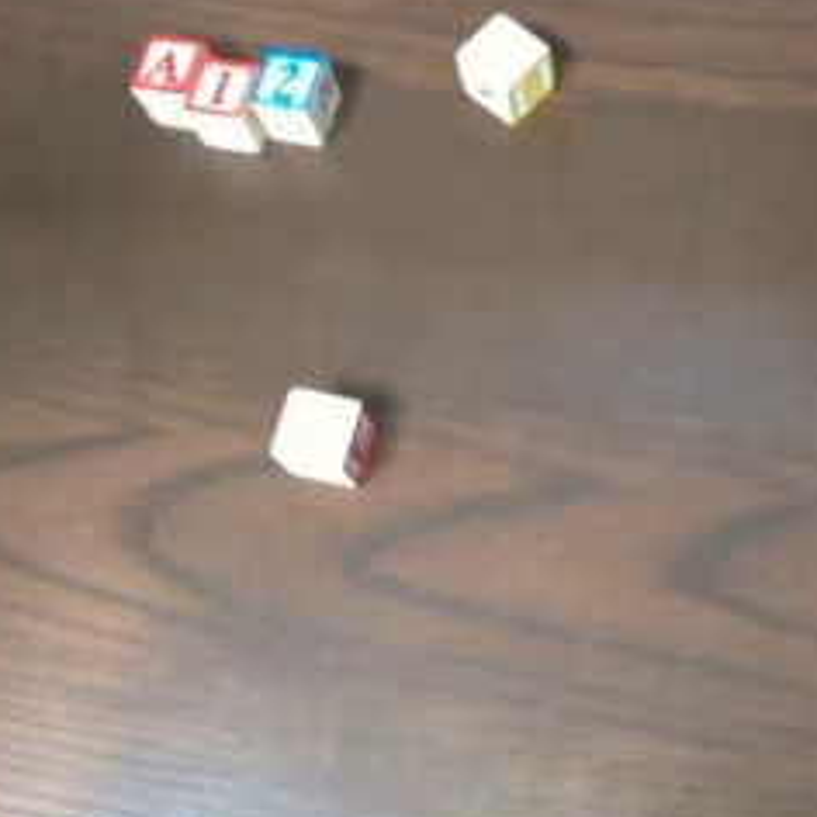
**Question:** Would denying that the blue-and-white block at pixel (295, 88) is to the left of the cube at pixel (503, 60) be a mistake?
A) yes B) no
**Answer:** A

**Question:** If a push sent the cube at pixel (503, 60) sliding toward the blue-and-white block at pixel (295, 88), which direction would it head from the camera's viewpoint, left or right?
A) right B) left
**Answer:** B

